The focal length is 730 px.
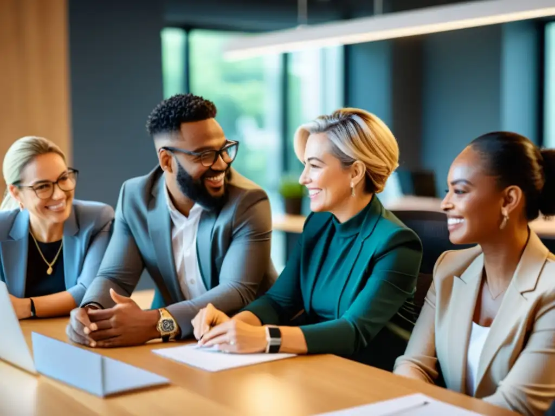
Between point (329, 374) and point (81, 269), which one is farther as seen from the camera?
point (81, 269)

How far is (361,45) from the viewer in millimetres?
7906

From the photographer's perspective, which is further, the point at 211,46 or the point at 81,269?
the point at 211,46

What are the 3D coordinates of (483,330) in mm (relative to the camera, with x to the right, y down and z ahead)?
(507, 301, 1803)

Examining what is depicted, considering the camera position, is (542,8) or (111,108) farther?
(111,108)

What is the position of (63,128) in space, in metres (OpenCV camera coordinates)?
(-1.38, -0.52, 4.71)

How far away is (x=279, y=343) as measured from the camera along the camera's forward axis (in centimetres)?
186

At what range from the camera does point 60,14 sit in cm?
466

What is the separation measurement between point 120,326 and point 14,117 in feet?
9.50

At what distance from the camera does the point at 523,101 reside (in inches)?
277

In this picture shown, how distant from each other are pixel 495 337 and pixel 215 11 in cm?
566

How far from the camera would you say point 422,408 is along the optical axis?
4.68 feet

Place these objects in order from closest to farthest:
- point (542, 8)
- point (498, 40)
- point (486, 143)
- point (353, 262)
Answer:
point (486, 143) < point (353, 262) < point (542, 8) < point (498, 40)

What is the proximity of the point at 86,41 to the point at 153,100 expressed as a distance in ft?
2.21

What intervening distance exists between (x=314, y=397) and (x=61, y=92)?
3733 millimetres

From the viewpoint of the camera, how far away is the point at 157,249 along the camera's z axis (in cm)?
251

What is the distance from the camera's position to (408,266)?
6.75ft

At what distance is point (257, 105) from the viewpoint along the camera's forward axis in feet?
24.8

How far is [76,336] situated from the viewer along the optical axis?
2066 mm

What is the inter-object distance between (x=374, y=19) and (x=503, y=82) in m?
3.33

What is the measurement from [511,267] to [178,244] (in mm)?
1173

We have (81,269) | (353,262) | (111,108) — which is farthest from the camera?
(111,108)

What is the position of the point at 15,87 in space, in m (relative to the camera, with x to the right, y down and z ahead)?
(-1.63, -0.75, 4.55)
